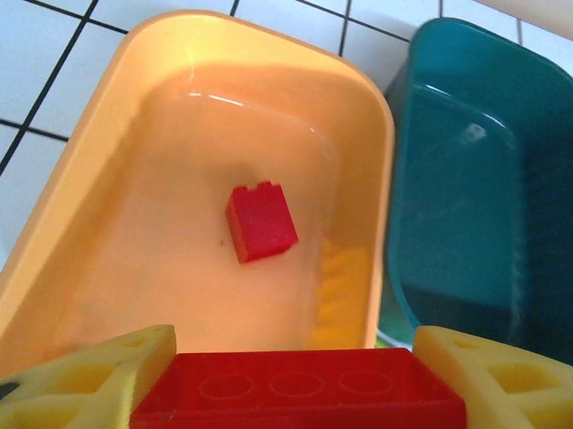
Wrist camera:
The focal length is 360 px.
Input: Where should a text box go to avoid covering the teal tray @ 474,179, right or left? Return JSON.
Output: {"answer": "left"}
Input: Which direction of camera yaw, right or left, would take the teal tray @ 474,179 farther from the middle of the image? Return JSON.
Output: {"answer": "left"}
